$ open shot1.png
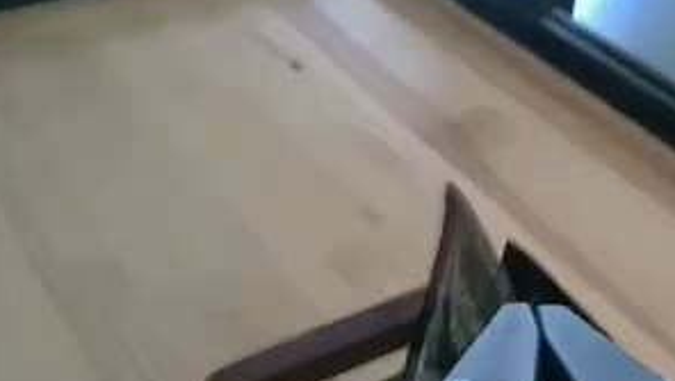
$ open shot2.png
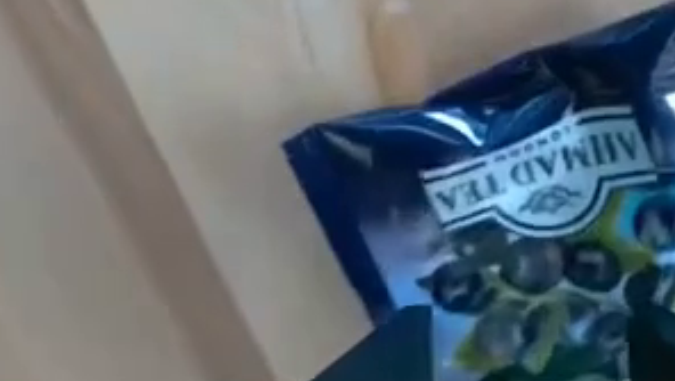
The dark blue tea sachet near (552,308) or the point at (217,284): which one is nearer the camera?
the dark blue tea sachet near (552,308)
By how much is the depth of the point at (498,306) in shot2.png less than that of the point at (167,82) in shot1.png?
0.253 m
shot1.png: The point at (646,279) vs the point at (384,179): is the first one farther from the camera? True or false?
false
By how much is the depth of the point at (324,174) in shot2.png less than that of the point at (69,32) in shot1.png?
0.284 m
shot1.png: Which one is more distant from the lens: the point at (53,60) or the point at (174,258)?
the point at (53,60)
